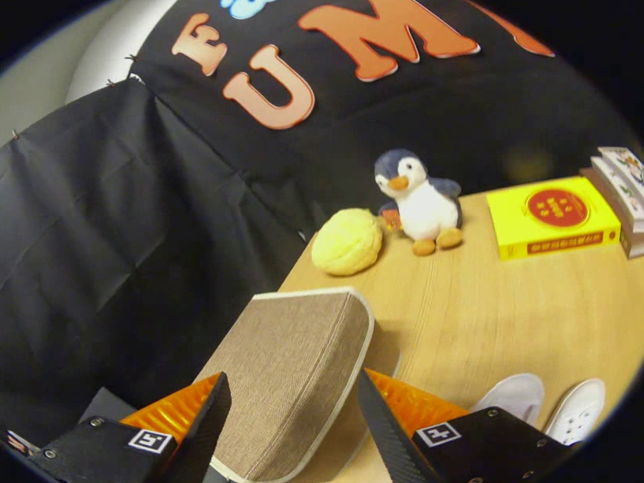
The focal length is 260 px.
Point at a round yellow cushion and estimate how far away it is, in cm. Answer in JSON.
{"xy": [349, 237], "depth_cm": 50.9}
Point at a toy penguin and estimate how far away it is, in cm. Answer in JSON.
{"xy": [426, 206], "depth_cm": 41.8}
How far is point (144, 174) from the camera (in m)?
0.853
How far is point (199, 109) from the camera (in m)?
0.842
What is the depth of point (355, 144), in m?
0.655
